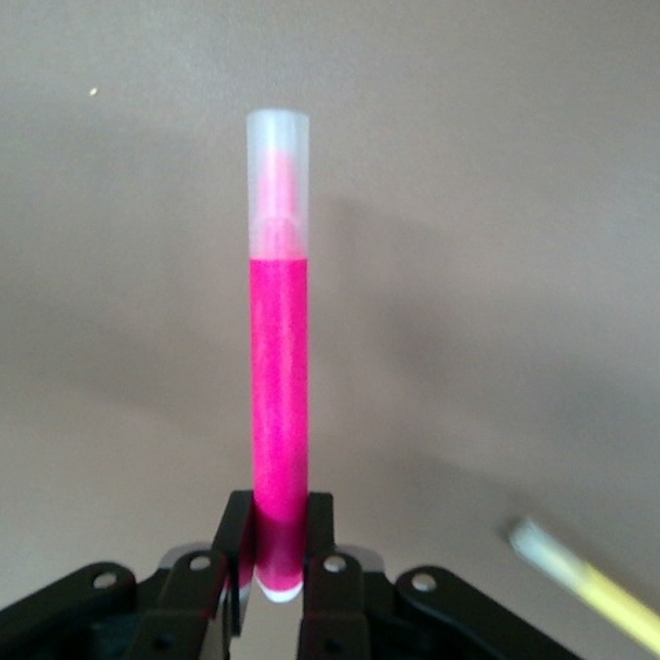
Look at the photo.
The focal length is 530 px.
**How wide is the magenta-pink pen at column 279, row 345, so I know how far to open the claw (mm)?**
15 mm.

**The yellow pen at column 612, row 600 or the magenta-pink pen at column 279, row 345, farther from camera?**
The yellow pen.

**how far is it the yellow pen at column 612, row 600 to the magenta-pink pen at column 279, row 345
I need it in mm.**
239 mm.

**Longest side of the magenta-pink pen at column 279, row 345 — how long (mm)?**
128 mm.

